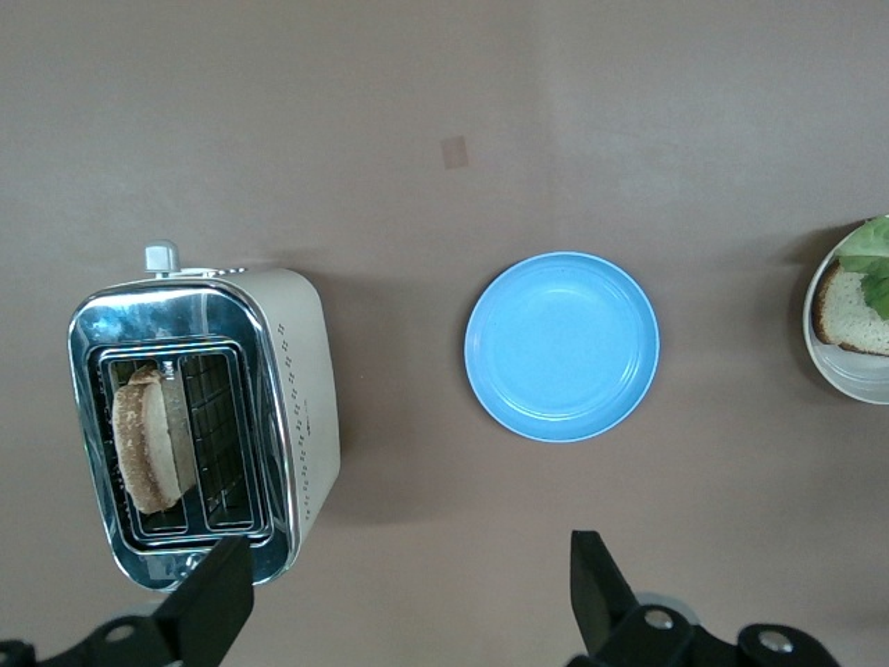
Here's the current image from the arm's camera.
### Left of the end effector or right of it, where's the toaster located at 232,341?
left

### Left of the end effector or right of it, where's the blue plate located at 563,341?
right

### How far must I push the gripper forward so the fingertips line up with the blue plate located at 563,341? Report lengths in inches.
approx. 15.9 inches

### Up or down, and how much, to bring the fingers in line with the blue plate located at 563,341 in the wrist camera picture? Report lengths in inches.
up 1.0 inches

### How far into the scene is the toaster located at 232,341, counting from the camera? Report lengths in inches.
approx. 15.2 inches

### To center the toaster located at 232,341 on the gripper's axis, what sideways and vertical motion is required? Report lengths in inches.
left 5.7 inches; up 1.6 inches

